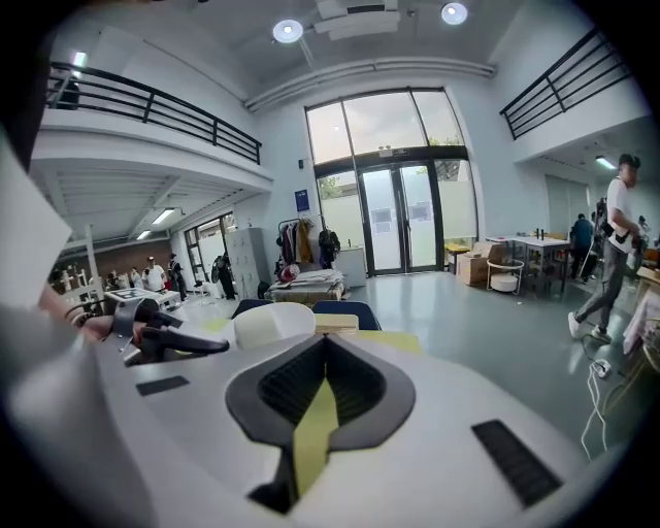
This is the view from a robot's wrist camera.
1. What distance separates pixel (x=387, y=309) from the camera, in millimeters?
Maybe 2114 mm.
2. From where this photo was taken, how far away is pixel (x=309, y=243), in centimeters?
303.8 cm.
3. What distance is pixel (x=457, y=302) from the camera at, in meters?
The camera is 1.819 m from pixel (x=457, y=302).
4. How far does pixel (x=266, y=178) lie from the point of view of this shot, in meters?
Maybe 3.240 m.
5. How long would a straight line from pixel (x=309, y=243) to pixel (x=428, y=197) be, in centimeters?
Straight line: 273.4 cm.
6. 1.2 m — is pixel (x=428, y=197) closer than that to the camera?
No
